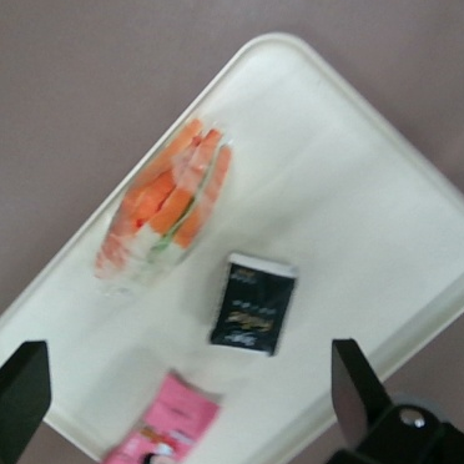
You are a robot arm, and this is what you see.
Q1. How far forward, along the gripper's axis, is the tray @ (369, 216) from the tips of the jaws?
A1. 21.9 centimetres

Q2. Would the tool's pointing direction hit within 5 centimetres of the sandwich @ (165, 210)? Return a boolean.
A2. true

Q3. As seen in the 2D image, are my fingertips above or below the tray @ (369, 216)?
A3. below

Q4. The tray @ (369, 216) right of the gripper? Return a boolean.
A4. true

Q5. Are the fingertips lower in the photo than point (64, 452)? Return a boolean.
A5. false

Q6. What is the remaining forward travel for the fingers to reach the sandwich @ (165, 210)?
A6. 13.2 centimetres

